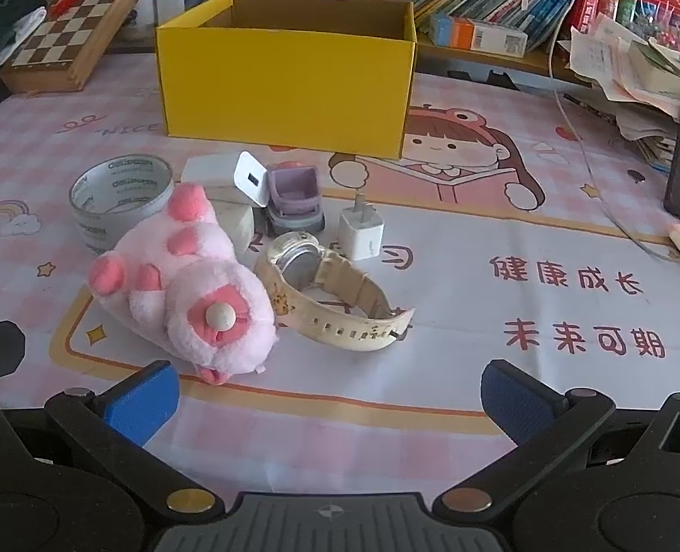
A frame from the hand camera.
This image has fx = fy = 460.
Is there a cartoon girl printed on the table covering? Yes, a cartoon girl holding an open book is printed on it.
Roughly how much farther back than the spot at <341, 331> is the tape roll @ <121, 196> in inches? 4.3
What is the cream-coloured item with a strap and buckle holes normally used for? Telling the time
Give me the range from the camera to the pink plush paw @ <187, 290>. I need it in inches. 8.7
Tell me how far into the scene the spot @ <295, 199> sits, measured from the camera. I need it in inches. 13.1
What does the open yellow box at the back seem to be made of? Cardboard
